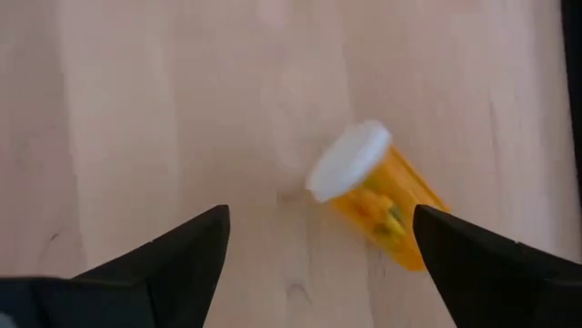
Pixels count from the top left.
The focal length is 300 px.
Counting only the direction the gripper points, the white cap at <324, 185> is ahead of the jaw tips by 2.9 cm.
